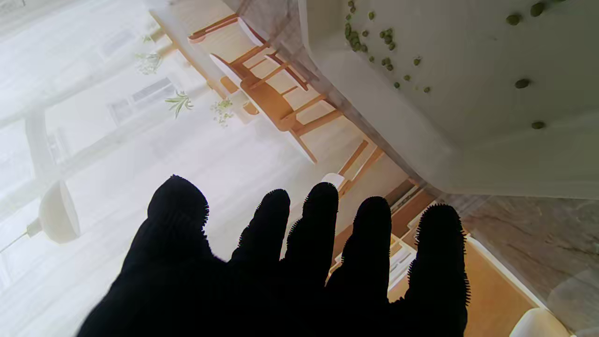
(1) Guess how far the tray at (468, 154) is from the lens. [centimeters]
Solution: It's 24.5 cm away.
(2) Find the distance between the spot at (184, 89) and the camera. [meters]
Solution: 0.597 m.
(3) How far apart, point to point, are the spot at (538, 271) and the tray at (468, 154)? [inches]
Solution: 8.5 in or so.
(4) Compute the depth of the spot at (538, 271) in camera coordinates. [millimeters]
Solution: 319 mm.
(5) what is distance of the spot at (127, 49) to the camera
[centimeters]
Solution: Close to 67.8 cm.
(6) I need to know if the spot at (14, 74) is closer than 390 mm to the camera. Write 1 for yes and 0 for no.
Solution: 0
